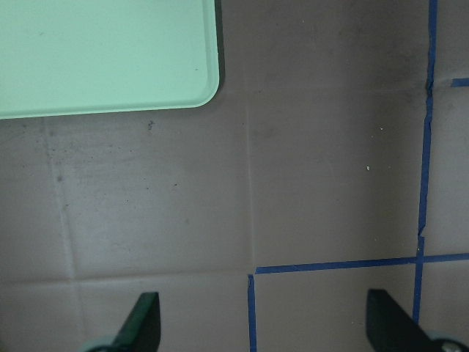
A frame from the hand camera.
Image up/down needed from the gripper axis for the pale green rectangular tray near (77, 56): up
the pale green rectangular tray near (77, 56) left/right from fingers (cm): left: 20
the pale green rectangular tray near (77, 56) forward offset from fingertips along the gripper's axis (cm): 27
